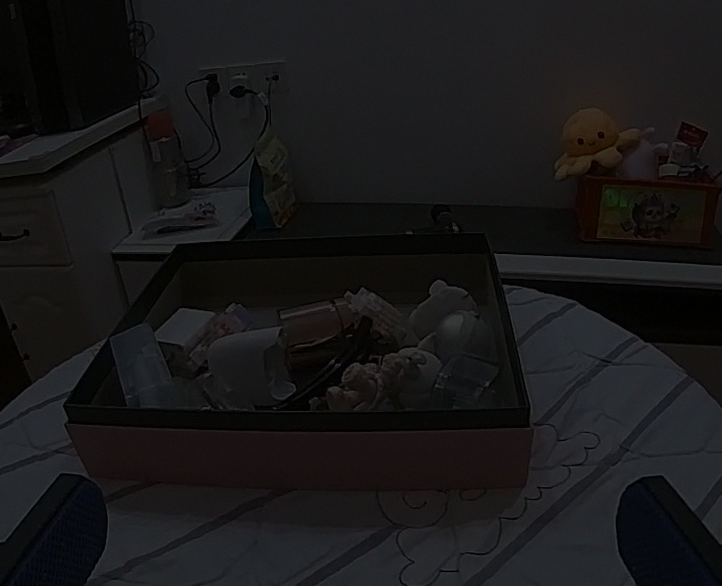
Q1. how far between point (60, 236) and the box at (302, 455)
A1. Roughly 110.5 centimeters

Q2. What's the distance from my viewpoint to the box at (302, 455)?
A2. Roughly 33.5 centimeters

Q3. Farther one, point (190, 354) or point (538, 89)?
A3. Point (538, 89)

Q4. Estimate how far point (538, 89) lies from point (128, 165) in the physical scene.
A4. Roughly 103.1 centimeters

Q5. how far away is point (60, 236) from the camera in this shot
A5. Roughly 122.1 centimeters

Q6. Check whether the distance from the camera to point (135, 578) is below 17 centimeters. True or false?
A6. False

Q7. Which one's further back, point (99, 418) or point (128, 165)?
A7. Point (128, 165)

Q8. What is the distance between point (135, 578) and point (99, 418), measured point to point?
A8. Roughly 10.0 centimeters

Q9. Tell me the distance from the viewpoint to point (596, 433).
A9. Roughly 36.5 centimeters

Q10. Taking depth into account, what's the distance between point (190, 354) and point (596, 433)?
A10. Roughly 28.9 centimeters

